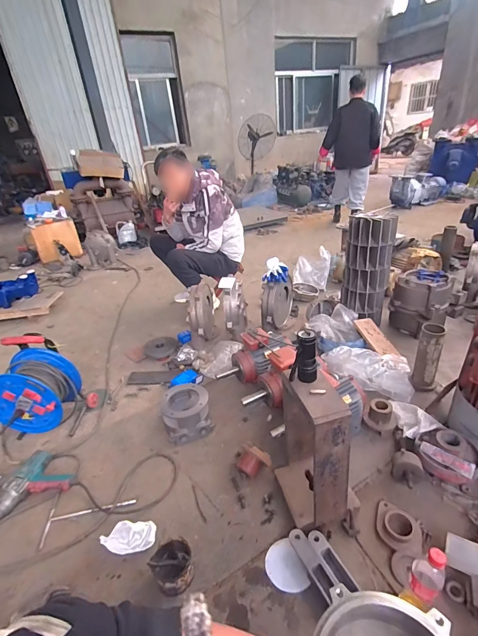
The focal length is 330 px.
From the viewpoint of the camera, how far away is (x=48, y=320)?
2.280m

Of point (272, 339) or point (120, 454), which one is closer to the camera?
point (120, 454)

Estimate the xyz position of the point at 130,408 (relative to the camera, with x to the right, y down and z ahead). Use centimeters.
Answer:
(-48.0, 40.3, 145.6)

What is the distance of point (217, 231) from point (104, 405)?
1135mm

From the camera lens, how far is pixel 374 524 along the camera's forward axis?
94.7 centimetres

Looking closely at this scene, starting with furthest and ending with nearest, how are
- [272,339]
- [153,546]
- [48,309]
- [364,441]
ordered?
[48,309] → [272,339] → [364,441] → [153,546]

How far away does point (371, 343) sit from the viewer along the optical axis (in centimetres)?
158.1

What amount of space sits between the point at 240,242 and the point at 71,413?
1330 millimetres

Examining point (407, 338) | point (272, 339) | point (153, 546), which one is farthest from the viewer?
point (407, 338)

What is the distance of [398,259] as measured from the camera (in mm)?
2182

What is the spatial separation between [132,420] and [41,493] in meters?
0.401

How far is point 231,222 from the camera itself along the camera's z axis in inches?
78.98

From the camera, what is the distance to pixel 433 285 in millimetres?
1613

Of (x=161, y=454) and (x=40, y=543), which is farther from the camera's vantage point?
(x=161, y=454)

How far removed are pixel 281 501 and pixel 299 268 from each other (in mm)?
1743

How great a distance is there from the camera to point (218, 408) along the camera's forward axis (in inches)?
55.28

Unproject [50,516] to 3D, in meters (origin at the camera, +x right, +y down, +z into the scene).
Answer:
(-0.594, 0.626, 1.037)

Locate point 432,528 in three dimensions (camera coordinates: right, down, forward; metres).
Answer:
(0.542, 0.590, 0.919)

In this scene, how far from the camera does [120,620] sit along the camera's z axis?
33.0 centimetres

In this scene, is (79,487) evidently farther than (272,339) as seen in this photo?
No

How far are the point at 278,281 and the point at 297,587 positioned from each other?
1224 mm

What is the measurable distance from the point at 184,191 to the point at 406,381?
1.513 m

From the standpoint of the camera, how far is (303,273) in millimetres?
2423
